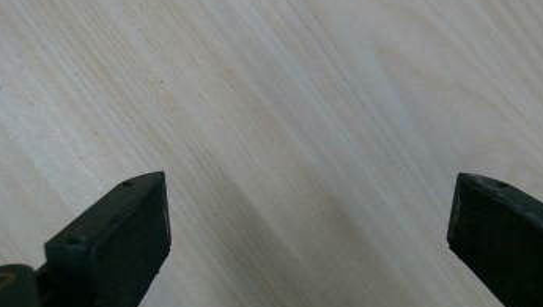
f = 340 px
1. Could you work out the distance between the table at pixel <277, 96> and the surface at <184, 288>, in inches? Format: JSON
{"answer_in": 3}
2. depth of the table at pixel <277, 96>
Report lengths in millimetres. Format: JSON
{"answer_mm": 135}
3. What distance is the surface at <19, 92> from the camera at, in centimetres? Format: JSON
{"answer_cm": 13}
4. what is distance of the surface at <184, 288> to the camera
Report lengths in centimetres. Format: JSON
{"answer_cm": 13}
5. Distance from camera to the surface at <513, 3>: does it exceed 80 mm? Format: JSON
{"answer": true}
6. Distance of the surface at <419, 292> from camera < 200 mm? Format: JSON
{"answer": true}
